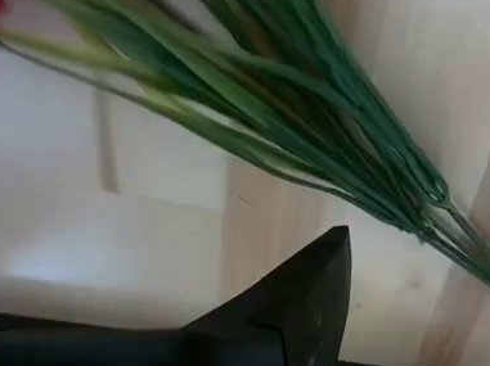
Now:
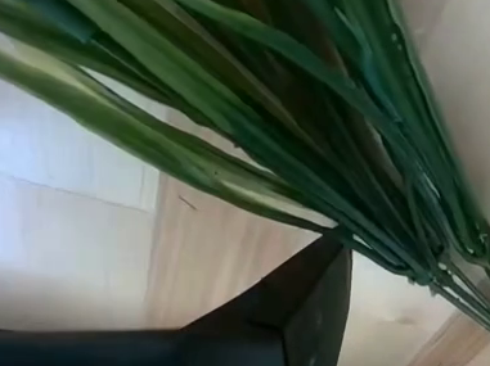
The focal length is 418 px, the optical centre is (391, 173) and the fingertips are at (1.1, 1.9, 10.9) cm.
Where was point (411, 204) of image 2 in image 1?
[389, 172]
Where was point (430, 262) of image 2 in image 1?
[413, 217]
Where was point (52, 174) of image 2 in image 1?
[162, 189]
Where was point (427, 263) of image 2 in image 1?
[409, 218]
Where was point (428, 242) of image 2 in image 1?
[409, 201]
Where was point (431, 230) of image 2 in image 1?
[407, 191]
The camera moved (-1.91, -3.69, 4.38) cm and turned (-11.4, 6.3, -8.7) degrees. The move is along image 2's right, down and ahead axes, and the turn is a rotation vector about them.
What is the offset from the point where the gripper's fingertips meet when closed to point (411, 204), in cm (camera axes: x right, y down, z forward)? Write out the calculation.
Same point in image 1: (389, 172)
Lens distortion: small
Corrected for the turn = (389, 172) rotated by (11.4, -6.3, 8.7) degrees = (349, 84)
Parallax in y = 84 - 204 = -120 px
Pixels from centre = 84 - 173 = -89 px
Depth = (focal length · move down - pixels from centre · move ahead) / parallax = (418 · (-3.69) - (-89) · 4.38) / (-120) = (-1542.42 - (-389.82)) / (-120) = -1152.6 / (-120) = 9.6 cm
Right of the camera = (x - centre x) · depth / focal length = (411 - 391) · 9.6 / 418 = 0.5 cm
Down from the camera = (y - centre y) · depth / focal length = (204 - 173) · 9.6 / 418 = 0.7 cm
Offset = (right, down, depth) - fingertips = (0.5, 0.7, 9.6) - (1.1, 1.9, 10.9) = (-0.6, -1.2, -1.3) cm
Between the fingers? maybe
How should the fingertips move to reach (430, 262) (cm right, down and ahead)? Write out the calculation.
Same point in image 1: (413, 217)
Lens distortion: small
Corrected for the turn = (413, 217) rotated by (11.4, -6.3, 8.7) degrees = (366, 133)
Parallax in y = 133 - 262 = -129 px
Pixels from centre = 133 - 173 = -40 px
Depth = (focal length · move down - pixels from centre · move ahead) / parallax = (418 · (-3.69) - (-40) · 4.38) / (-129) = (-1542.42 - (-175.2)) / (-129) = -1367.22 / (-129) = 10.6 cm
Right of the camera = (x - centre x) · depth / focal length = (430 - 391) · 10.6 / 418 = 1.0 cm
Down from the camera = (y - centre y) · depth / focal length = (262 - 173) · 10.6 / 418 = 2.3 cm
Offset = (right, down, depth) - fingertips = (1.0, 2.3, 10.6) - (1.1, 1.9, 10.9) = (-0.1, 0.4, -0.3) cm
Between the fingers? yes
